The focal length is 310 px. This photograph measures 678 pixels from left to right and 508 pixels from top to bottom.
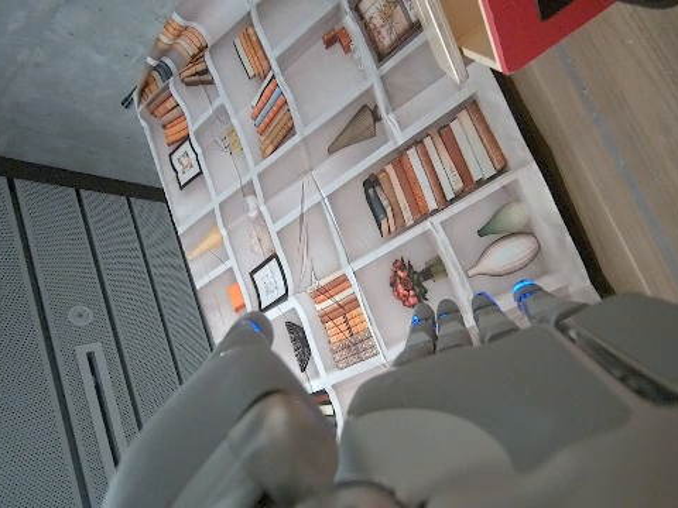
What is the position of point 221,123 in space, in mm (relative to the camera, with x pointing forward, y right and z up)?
(858, -299, 307)

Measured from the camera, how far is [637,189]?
27.7 cm

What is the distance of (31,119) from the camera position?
1.230m

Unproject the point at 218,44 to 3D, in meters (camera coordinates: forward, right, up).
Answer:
(0.874, -0.308, 0.499)

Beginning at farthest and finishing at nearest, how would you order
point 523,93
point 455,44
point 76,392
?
point 76,392 > point 523,93 > point 455,44

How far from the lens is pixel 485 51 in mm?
211

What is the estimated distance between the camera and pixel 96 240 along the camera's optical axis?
146.3cm

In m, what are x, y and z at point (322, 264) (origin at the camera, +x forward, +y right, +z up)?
(0.697, -0.033, -0.023)

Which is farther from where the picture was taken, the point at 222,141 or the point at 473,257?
the point at 222,141

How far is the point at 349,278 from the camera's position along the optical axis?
664mm

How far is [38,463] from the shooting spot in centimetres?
102.0

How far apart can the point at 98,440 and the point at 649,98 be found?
1573 mm

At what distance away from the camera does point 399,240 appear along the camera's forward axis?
0.609 meters

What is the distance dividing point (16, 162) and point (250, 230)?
118.8 centimetres

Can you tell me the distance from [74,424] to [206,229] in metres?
0.834

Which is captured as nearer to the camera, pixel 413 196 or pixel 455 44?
pixel 455 44

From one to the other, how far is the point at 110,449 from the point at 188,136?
1.038 meters

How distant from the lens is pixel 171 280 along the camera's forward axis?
1644 millimetres

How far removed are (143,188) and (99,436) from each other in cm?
109.1

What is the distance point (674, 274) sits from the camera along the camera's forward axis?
27.1 cm

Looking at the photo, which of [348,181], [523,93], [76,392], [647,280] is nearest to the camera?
[647,280]

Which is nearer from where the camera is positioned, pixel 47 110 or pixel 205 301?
pixel 205 301

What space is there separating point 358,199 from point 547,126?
35.3 cm
